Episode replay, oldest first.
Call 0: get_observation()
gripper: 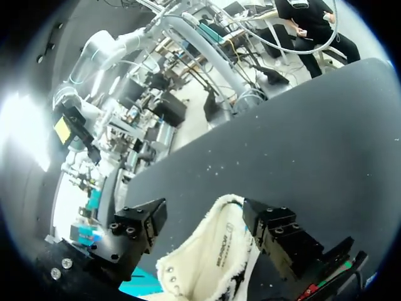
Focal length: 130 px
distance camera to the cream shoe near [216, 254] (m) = 0.14
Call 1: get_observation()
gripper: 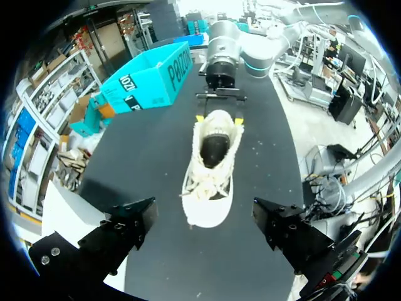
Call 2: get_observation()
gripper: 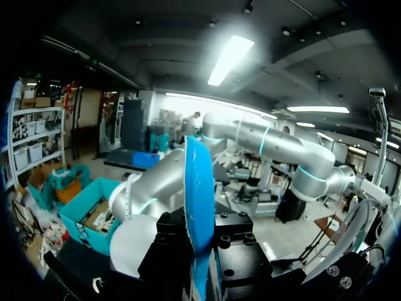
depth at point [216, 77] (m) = 2.32
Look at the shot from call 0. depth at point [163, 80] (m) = 3.53
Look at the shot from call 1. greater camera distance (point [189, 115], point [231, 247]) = point [189, 115]
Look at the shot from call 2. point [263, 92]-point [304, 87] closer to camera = point [304, 87]
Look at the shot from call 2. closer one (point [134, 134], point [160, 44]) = point [134, 134]
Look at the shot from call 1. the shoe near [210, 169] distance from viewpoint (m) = 0.21
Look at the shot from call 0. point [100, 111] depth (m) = 1.52
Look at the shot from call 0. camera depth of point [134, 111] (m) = 2.07
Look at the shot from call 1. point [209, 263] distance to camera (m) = 0.19
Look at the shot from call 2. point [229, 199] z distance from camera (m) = 2.25
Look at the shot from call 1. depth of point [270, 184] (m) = 0.26
